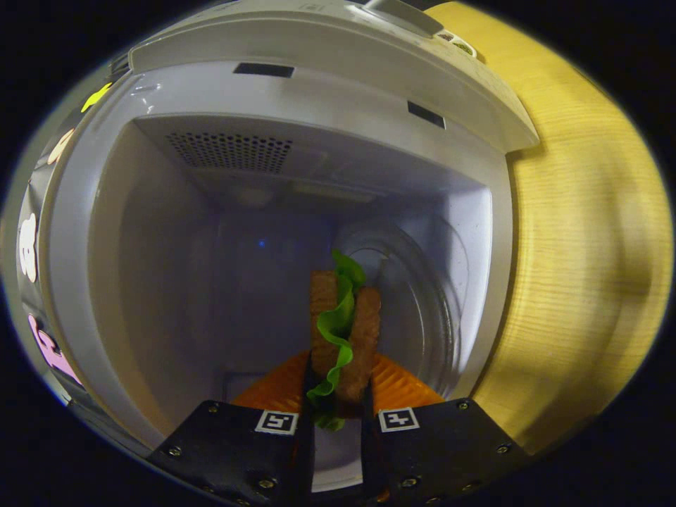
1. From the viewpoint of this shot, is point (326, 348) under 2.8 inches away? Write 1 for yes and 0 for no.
0
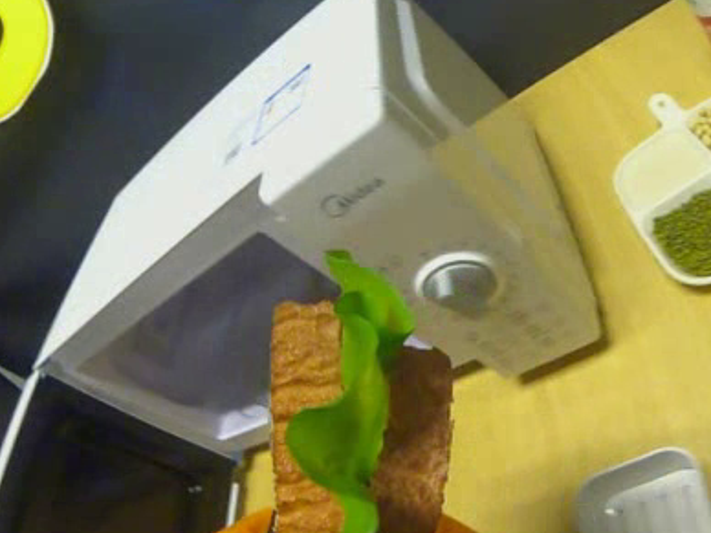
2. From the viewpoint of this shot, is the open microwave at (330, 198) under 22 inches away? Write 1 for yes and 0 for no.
1
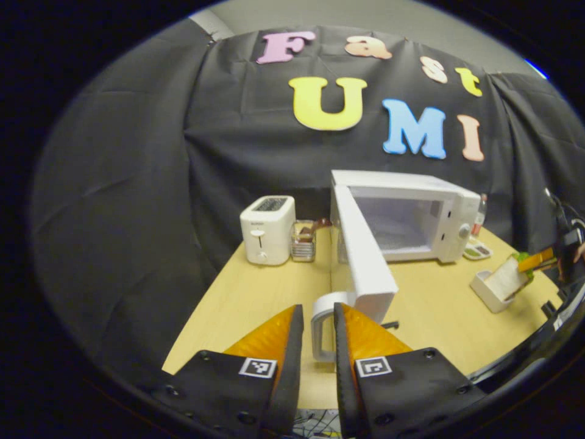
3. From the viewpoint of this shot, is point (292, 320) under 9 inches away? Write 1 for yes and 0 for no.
1
